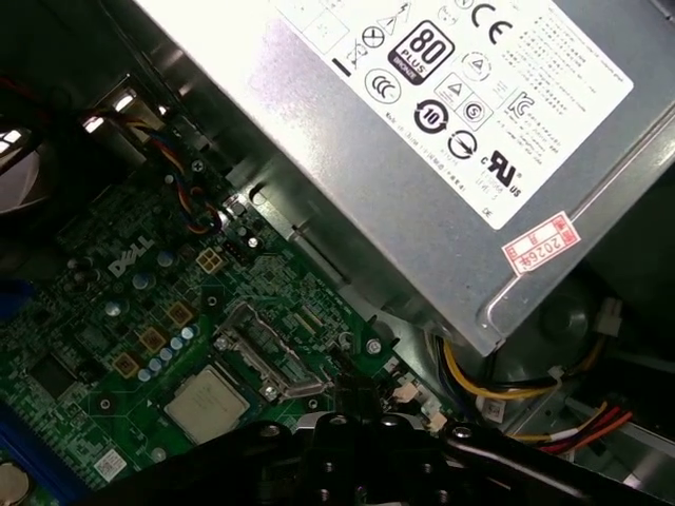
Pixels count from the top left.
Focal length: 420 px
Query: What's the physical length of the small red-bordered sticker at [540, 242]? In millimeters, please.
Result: 15mm
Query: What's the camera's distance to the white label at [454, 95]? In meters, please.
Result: 0.082m
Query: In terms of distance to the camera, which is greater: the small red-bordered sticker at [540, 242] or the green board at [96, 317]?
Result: the green board
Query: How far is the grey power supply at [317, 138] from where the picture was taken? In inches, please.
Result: 3.2in
